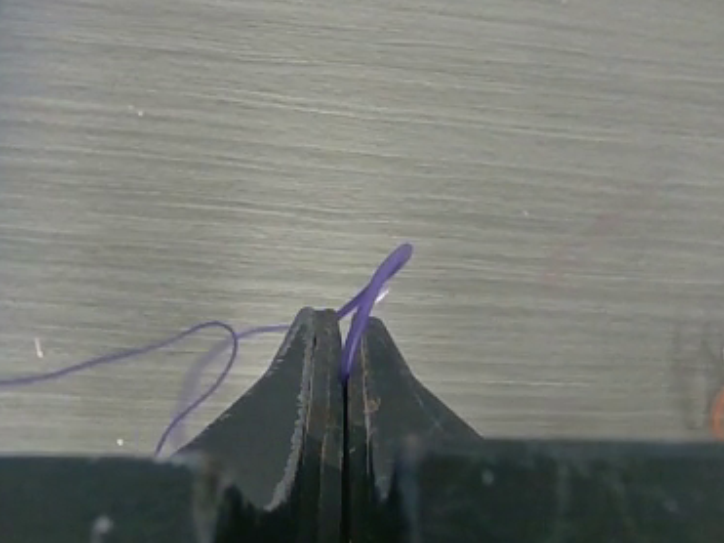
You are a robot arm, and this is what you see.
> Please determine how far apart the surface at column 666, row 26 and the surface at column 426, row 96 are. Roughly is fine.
184 mm
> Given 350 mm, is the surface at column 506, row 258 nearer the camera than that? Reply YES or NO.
NO
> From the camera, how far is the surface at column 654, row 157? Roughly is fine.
500 mm
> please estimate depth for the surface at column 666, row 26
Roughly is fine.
520 mm
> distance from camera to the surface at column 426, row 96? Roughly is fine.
478 mm
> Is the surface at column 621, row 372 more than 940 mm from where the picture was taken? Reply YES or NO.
NO
